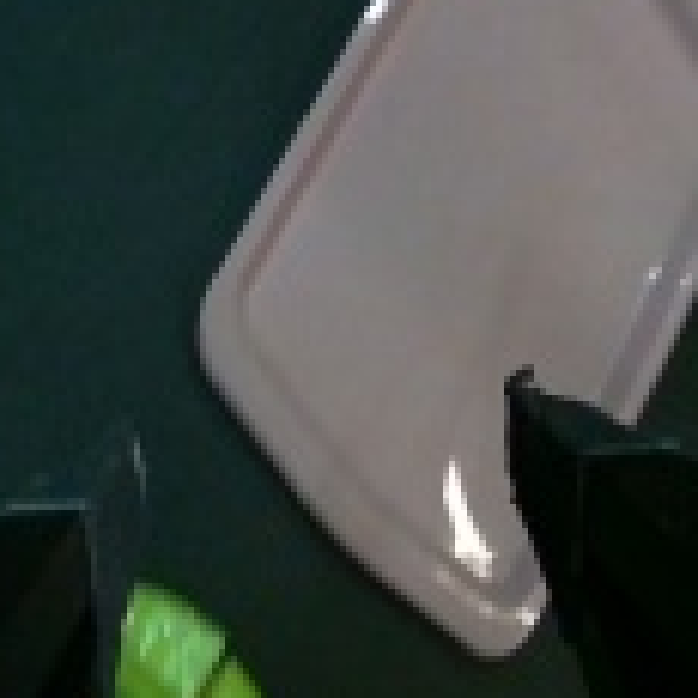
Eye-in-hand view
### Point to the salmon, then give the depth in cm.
I can't find the salmon in this picture.

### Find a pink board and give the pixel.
512,203

